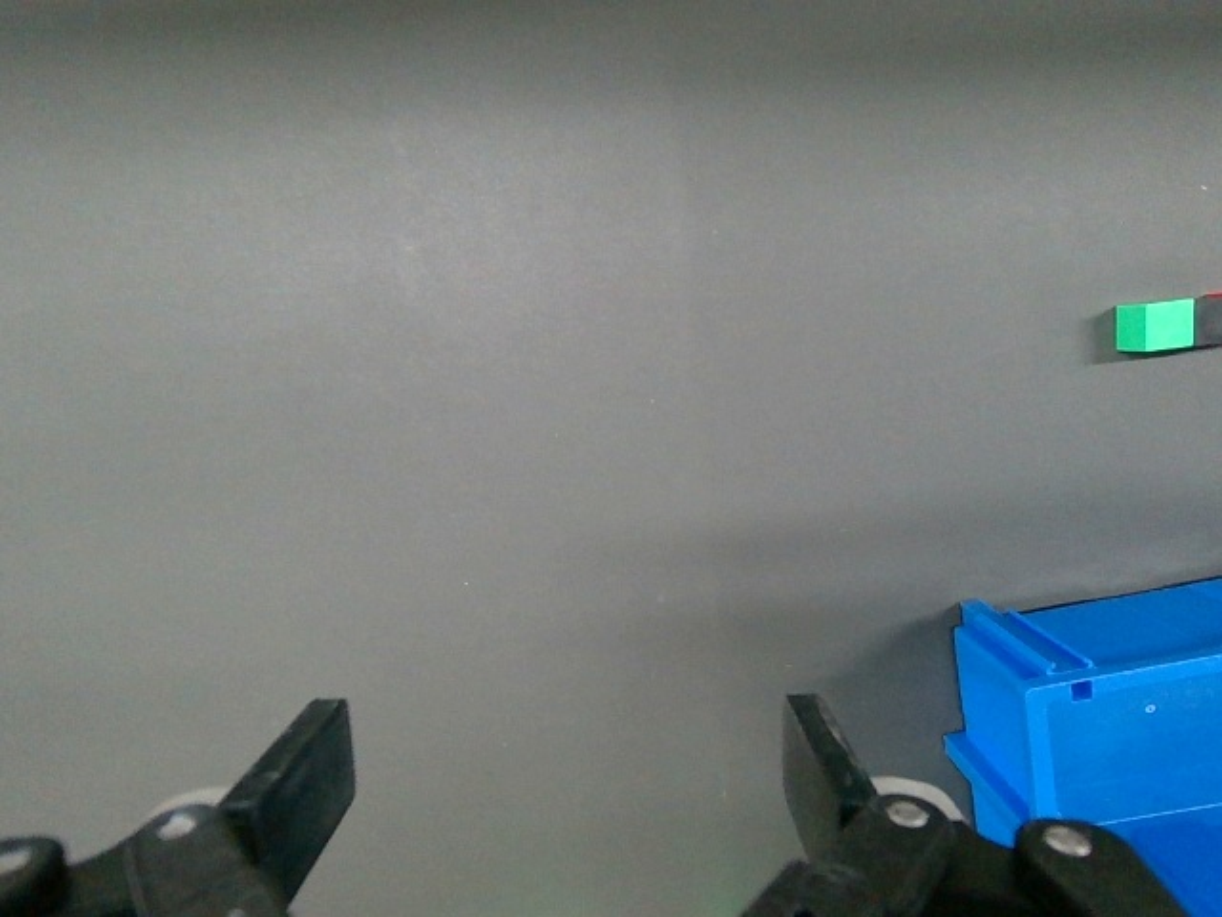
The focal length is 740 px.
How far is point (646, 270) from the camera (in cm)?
56.4
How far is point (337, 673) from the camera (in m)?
0.617
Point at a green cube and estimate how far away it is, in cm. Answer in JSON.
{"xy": [1148, 325], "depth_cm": 53.7}
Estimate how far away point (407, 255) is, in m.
0.562
